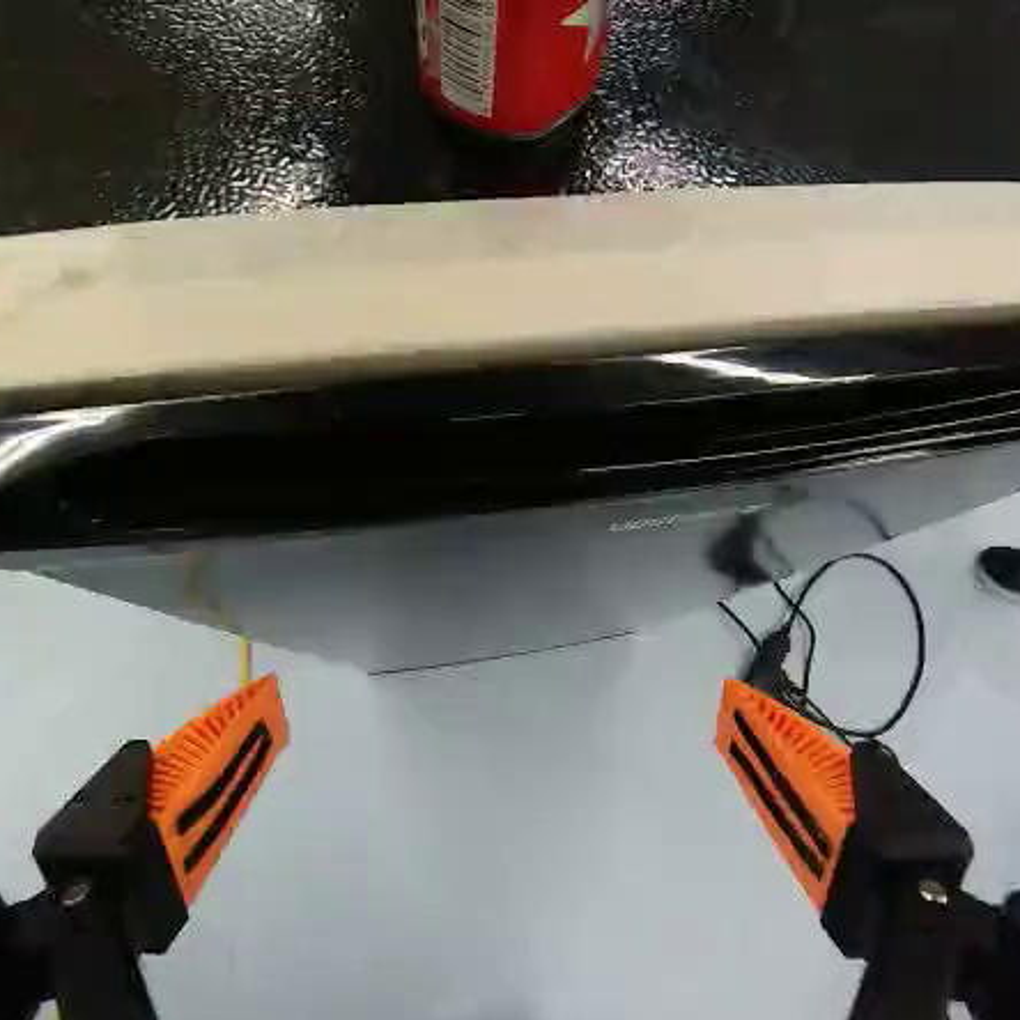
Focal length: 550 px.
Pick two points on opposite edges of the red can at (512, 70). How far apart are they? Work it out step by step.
True span: about 5.5 cm
Edge pixels: (419, 70), (598, 70)
Span in pixels = 598 - 419 = 179 px
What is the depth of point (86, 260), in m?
0.15
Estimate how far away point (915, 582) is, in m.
1.05
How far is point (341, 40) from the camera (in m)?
0.18
